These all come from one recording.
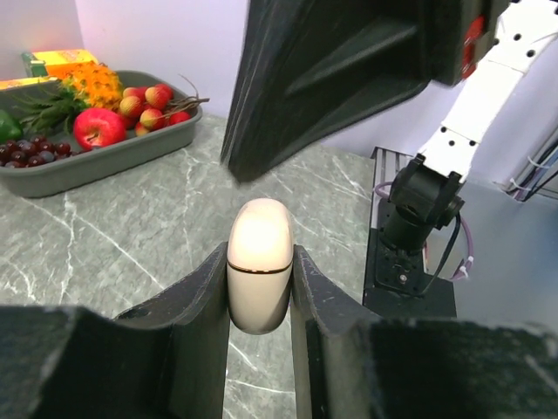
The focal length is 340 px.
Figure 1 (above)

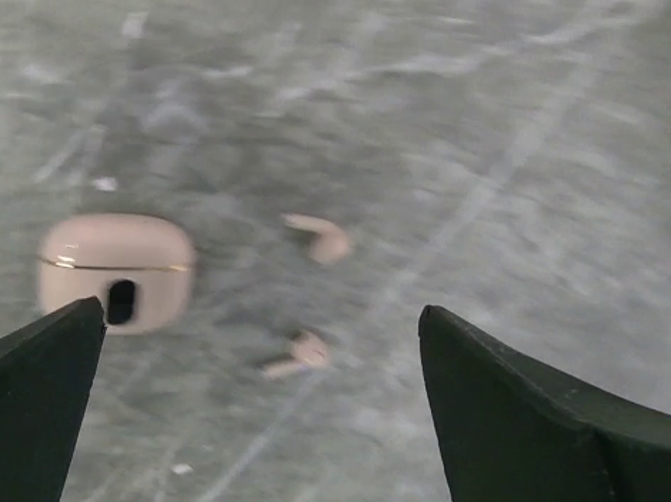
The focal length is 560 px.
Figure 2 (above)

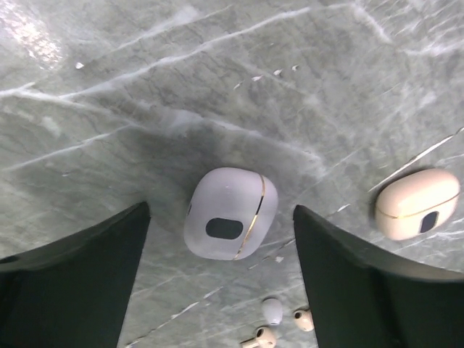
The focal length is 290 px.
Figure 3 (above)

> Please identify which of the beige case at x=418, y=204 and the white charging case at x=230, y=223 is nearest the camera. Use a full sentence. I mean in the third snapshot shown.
Of the beige case at x=418, y=204 and the white charging case at x=230, y=223, the lower depth value goes to the white charging case.
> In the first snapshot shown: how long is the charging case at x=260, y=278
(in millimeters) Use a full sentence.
A ruler laid along the charging case at x=260, y=278 would read about 49 mm.
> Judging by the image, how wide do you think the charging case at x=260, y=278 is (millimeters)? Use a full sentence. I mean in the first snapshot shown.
Measured across, the charging case at x=260, y=278 comes to 21 mm.
